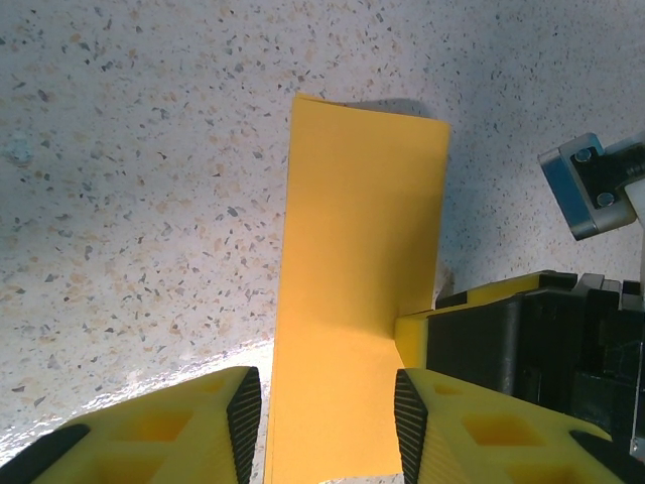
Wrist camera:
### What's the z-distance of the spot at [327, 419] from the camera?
~20.3 cm

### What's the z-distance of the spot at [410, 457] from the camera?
~7.9 cm

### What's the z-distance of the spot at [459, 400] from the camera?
~7.2 cm

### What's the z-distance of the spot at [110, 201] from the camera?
~13.7 cm

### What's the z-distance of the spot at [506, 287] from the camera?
~21.9 cm

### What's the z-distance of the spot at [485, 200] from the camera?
~26.1 cm

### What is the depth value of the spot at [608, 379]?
~13.0 cm

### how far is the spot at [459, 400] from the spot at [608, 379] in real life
~9.3 cm

